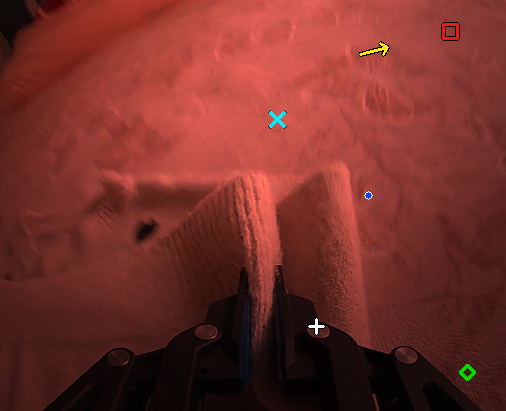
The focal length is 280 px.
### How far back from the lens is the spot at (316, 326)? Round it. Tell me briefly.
The scene depth at the spot at (316, 326) is 3 inches.

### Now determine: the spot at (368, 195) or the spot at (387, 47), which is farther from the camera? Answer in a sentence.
Of the spot at (368, 195) and the spot at (387, 47), the one with the larger depth is the spot at (387, 47).

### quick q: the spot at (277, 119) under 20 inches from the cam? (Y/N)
Y.

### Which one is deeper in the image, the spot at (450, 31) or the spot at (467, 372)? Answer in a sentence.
Of the spot at (467, 372) and the spot at (450, 31), the camera is farther from the spot at (450, 31).

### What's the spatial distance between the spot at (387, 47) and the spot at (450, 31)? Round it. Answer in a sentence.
distance from the spot at (387, 47) to the spot at (450, 31) is roughly 6 inches

